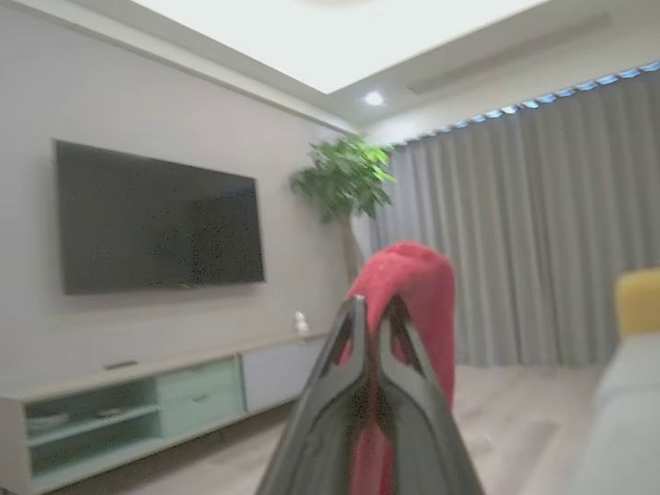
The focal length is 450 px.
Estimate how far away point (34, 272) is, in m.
1.992
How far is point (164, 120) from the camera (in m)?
2.638
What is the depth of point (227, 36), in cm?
271.8
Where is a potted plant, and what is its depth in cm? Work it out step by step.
Position in the image: (341, 183)
Edges: (291, 178), (374, 216)
Apparent span = sqrt((374 - 291)^2 + (216 - 178)^2) = 91 px
Real span: about 70.3 cm
Distance from the camera = focal length * real span / apparent span = 450 * 70.3 / 91 = 347.6 cm
